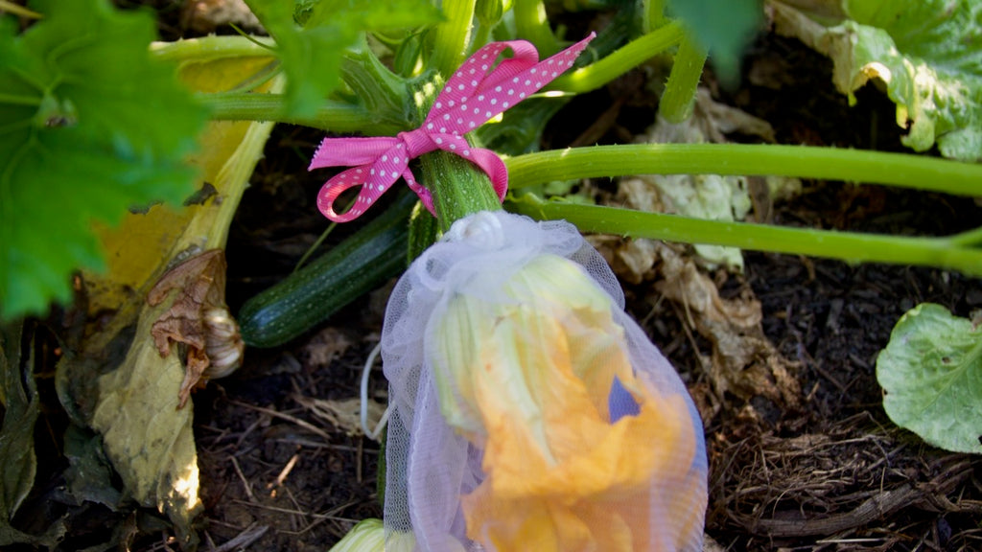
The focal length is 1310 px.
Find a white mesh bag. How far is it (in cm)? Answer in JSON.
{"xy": [532, 402], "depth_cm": 37.5}
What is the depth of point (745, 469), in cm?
47.8
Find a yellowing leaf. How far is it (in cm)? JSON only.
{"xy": [127, 289], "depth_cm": 51.6}
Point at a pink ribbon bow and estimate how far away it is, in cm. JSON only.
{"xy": [441, 126], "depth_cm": 44.0}
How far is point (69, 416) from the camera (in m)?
0.489
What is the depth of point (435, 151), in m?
0.447
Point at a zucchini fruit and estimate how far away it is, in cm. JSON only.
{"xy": [330, 281], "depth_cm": 52.5}
